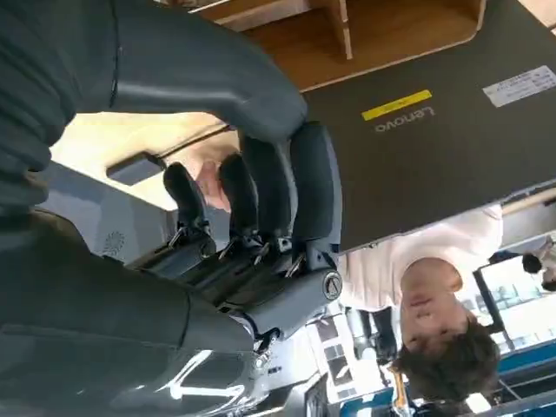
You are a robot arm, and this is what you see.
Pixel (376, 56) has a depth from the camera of 26.8cm.
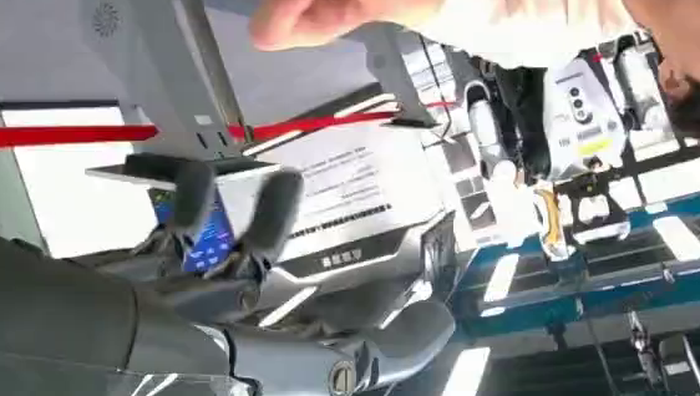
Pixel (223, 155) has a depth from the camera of 148.5cm.
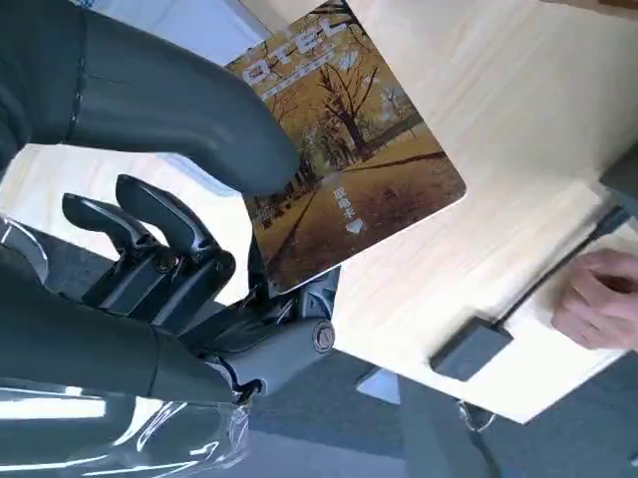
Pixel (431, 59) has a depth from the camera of 26.7cm.
